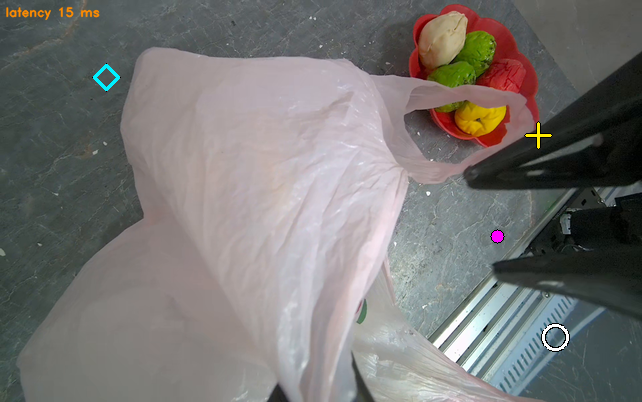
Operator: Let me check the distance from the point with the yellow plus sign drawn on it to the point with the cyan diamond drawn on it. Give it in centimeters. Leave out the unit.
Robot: 45.1
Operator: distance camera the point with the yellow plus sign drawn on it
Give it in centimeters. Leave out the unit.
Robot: 10.0
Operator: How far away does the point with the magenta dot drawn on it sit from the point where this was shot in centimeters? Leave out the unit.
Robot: 37.7
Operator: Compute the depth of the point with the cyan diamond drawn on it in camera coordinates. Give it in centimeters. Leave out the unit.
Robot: 30.1
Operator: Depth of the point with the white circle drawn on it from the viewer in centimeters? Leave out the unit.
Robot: 35.9
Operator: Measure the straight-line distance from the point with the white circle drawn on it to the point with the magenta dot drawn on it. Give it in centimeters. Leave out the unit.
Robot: 16.8
